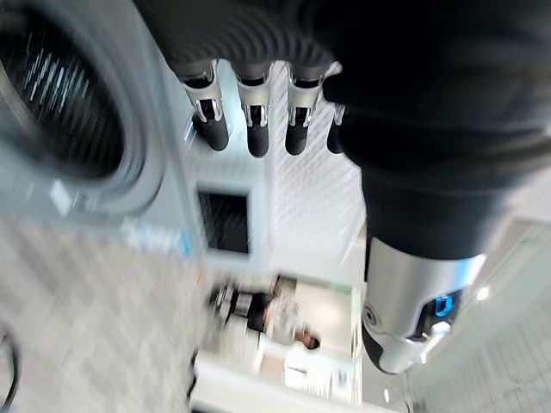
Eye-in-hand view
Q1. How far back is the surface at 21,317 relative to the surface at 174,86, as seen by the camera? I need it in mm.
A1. 459 millimetres.

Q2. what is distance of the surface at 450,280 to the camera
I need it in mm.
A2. 117 millimetres.

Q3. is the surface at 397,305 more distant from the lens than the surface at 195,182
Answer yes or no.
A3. No.

